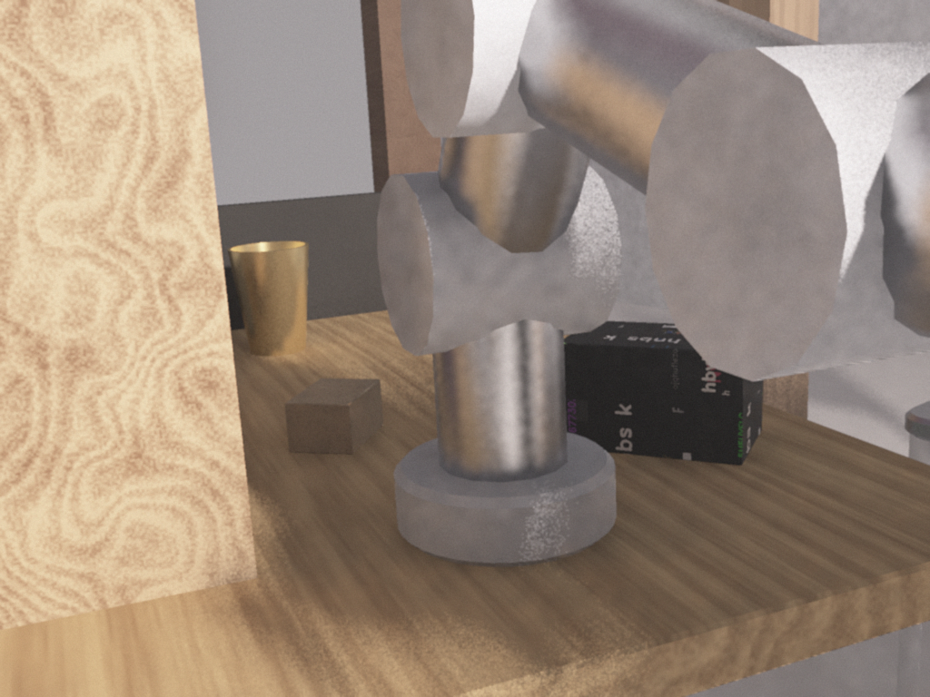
Relative to the camera, is the box at pixel <657, 396> nearer than the cup at pixel <272, 295>?
yes
What's the distance to the spot at <414, 324> from the camera position?
approx. 475 mm
So is the spot at <74, 258> further from the camera than 190 mm, would you say?
yes
